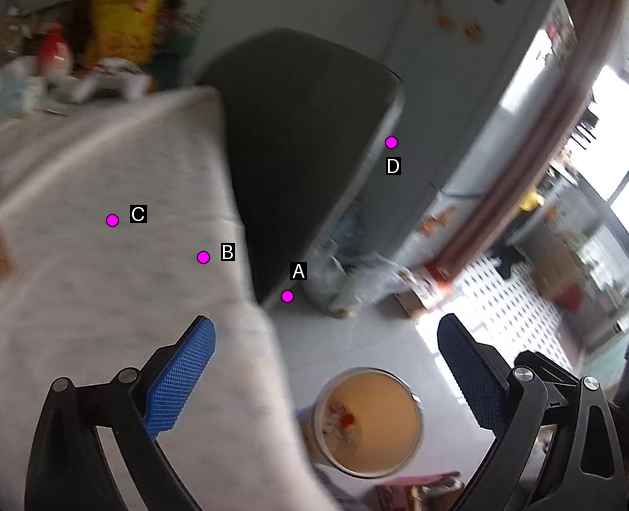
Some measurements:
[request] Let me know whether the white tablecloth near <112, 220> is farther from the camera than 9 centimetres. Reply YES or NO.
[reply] YES
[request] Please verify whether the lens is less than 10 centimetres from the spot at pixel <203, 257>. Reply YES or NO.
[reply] NO
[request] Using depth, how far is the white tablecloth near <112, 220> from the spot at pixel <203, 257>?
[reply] ~9.8 centimetres
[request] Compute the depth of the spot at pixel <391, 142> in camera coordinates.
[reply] Roughly 97.5 centimetres.
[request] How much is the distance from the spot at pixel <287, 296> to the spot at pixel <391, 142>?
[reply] Just about 72.2 centimetres.
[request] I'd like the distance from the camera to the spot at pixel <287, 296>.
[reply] Approximately 108.1 centimetres.
